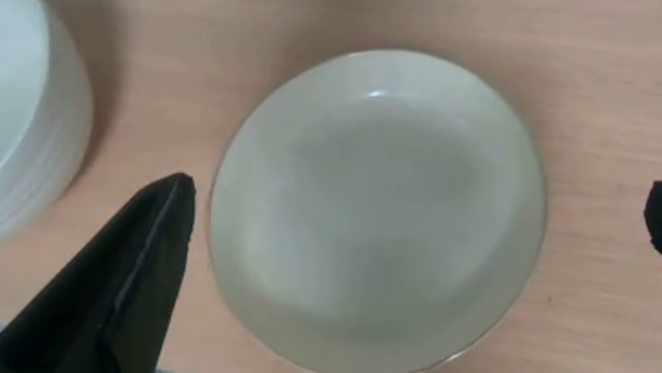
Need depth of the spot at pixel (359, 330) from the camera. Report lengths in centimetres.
The spot at pixel (359, 330) sits about 25.7 cm away.
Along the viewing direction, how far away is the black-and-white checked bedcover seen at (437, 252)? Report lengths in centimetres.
I don't see the black-and-white checked bedcover anywhere in the frame.
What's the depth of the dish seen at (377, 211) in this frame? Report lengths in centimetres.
28.2 cm from the camera.
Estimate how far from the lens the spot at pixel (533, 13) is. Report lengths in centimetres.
Approximately 29.7 cm.
